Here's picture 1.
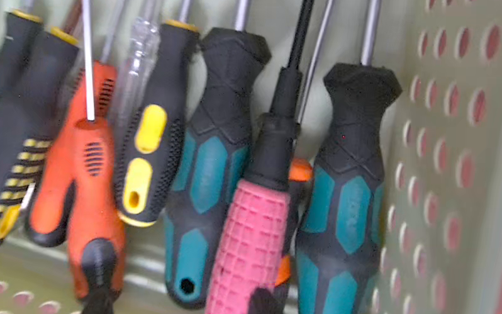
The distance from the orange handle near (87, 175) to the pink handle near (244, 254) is 0.07 metres.
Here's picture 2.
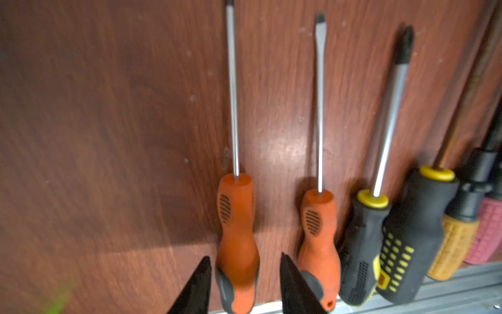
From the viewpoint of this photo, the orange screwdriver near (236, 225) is 0.08 metres away.
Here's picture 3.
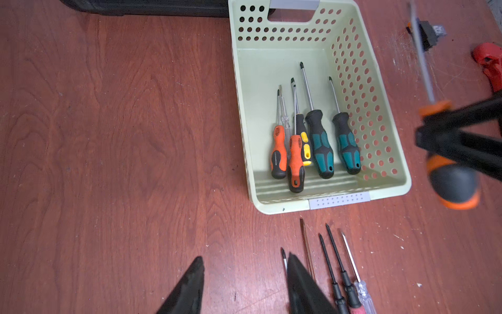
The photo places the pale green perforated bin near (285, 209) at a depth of 0.20 metres.
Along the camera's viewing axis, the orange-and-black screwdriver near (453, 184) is 0.13 metres out.
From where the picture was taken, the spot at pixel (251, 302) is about 0.25 metres away.
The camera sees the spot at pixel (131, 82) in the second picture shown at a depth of 0.07 metres.
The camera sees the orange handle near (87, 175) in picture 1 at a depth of 0.17 metres.
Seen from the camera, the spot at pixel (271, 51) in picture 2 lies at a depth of 0.07 metres.
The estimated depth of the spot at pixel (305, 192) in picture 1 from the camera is 0.18 metres.
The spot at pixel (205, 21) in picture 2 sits 0.06 metres from the camera.
